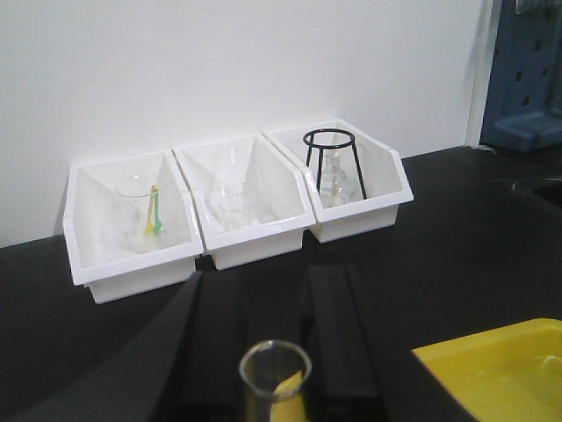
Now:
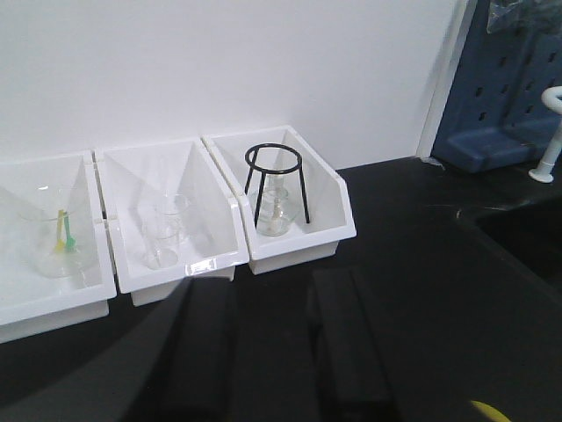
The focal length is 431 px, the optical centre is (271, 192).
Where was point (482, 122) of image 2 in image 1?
[527, 107]
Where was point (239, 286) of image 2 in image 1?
[306, 253]
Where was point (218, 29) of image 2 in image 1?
[271, 34]
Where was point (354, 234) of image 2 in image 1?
[411, 198]
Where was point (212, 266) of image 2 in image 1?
[283, 228]
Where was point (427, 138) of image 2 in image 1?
[474, 126]
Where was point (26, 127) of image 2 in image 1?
[119, 130]
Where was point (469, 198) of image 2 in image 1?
[523, 173]
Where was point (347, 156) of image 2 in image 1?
[397, 148]
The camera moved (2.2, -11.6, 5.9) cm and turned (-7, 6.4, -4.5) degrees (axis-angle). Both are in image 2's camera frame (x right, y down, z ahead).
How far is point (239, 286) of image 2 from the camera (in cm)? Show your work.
Same point in image 1: (306, 253)
Lens distortion: small
Corrected for the turn = (306, 253) rotated by (7, -6.4, 4.5) degrees = (255, 201)
Parallax in y = 201 - 286 = -85 px
Pixels from centre = 201 - 192 = 9 px
Depth = (focal length × move down - pixels from centre × move ahead) / parallax = (431 × (-11.6) - 9 × 5.9) / (-85) = (-4999.6 - 53.1) / (-85) = -5052.7 / (-85) = 59.4 cm
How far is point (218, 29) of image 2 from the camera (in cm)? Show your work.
Same point in image 1: (271, 34)
Lens distortion: small
Corrected for the turn = (271, 34) rotated by (7, -6.4, 4.5) degrees = (237, -31)
Parallax in y = -31 - 29 = -60 px
Pixels from centre = -31 - 192 = -223 px
Depth = (focal length × move down - pixels from centre × move ahead) / parallax = (431 × (-11.6) - (-223) × 5.9) / (-60) = (-4999.6 - (-1315.7)) / (-60) = -3683.9 / (-60) = 61.4 cm
